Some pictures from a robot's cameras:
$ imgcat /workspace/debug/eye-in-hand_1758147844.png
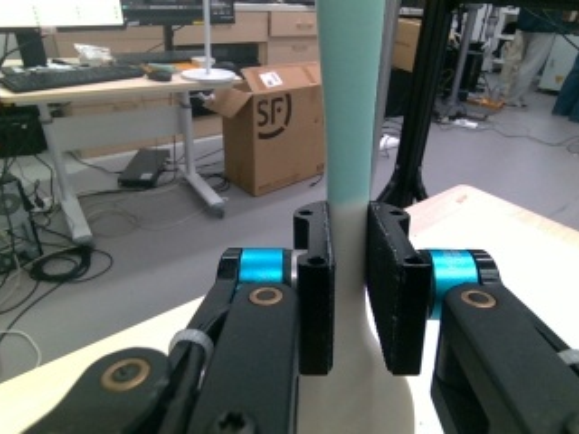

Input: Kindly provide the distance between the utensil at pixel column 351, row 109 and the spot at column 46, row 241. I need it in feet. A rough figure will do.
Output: 6
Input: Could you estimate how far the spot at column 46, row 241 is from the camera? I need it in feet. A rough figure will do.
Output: 6
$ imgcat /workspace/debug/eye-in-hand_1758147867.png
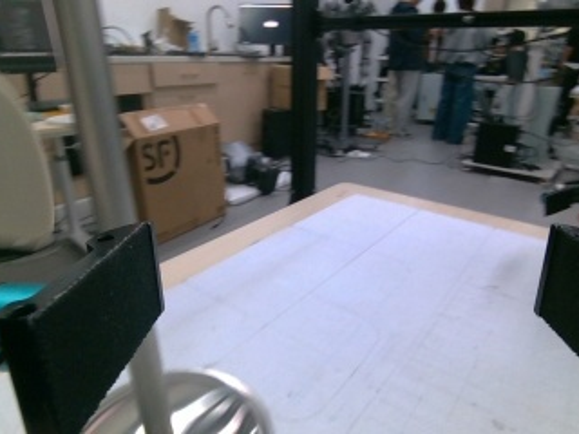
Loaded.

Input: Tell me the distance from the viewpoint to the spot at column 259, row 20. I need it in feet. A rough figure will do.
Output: 12
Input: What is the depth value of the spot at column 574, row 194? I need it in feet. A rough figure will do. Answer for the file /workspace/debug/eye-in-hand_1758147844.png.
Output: 8
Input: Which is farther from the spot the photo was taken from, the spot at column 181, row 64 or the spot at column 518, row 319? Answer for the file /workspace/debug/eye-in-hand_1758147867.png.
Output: spot at column 181, row 64
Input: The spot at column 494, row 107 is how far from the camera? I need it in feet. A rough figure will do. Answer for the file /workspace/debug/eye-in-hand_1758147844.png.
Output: 13
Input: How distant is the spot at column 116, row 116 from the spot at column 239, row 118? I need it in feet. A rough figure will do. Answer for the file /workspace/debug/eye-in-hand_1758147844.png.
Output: 2
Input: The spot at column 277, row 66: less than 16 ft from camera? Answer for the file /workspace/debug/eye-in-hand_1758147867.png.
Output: yes
